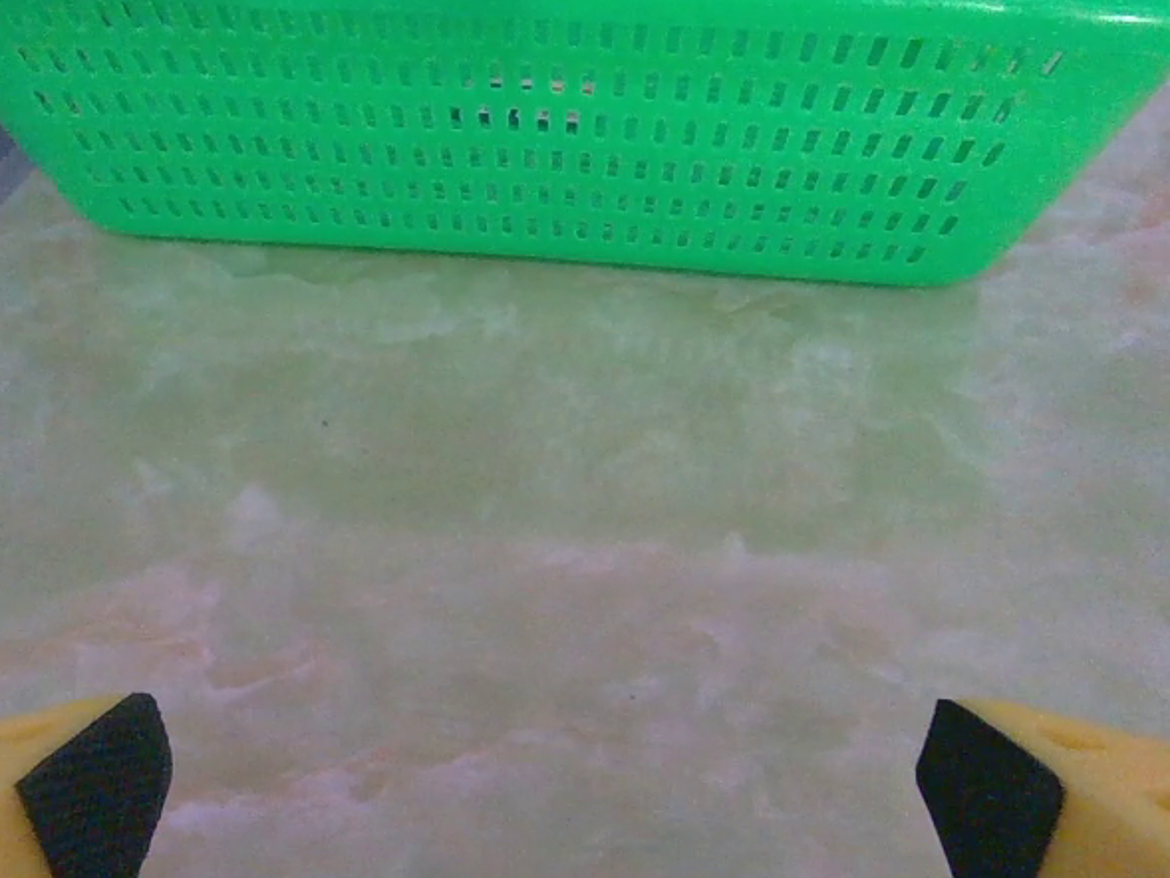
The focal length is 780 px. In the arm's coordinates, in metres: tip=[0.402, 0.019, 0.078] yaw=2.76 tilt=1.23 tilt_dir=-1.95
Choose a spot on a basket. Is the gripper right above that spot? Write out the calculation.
Basket: pixel (761, 122)
Where the gripper would land: (541, 833)
Gap right in the image ≈ 0.049 m
Gap up in the image ≈ 0.136 m
Image right, in the arm's axes = (cos(yaw), sin(yaw)) = (cos(2.76), sin(2.76)) = (-0.928, 0.372)
Image up, in the arm's axes = (-sin(yaw), cos(yaw)) = (-0.372, -0.928)
Move = gap right × image right + gap up × image up = 0.049 × (-0.928, 0.372) + 0.136 × (-0.372, -0.928) = (-0.096, -0.108) m
Target = tip + move = (0.402, 0.019) + (-0.096, -0.108) = (0.306, -0.089) m
Length of the move = √((-0.096)² + (-0.108)²) = 0.144 m
Lined up (within 0.02 m)? 0.144 ≥ 0.02, so no
